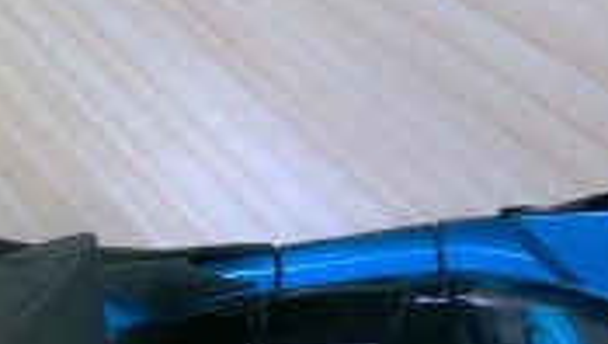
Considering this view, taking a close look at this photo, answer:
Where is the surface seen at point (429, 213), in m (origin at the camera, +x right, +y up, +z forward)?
(0.024, -0.008, 0.141)

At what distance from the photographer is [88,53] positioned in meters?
0.173

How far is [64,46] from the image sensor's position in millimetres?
175

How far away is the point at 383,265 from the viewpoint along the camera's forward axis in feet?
0.359

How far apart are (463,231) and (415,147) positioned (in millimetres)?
40

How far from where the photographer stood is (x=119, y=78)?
6.61 inches

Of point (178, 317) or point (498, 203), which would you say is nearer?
point (178, 317)

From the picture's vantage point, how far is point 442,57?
0.160 m

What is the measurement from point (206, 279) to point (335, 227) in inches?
1.57

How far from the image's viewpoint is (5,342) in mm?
67

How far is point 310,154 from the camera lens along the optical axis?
152 millimetres

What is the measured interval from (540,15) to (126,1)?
0.093 meters

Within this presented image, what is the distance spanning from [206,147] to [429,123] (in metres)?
0.045

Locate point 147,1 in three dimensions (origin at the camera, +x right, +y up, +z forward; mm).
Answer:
(-36, 39, 179)

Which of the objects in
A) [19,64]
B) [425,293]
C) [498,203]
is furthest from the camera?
[19,64]

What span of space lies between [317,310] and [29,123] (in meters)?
0.093

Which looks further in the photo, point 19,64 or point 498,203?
point 19,64

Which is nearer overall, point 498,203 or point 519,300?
point 519,300

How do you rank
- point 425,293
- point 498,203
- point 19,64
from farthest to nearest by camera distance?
point 19,64 → point 498,203 → point 425,293

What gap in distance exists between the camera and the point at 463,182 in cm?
14.4

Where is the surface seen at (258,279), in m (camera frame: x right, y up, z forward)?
(-0.006, -0.016, 0.108)

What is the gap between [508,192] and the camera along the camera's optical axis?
0.464 ft

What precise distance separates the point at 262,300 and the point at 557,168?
70 mm
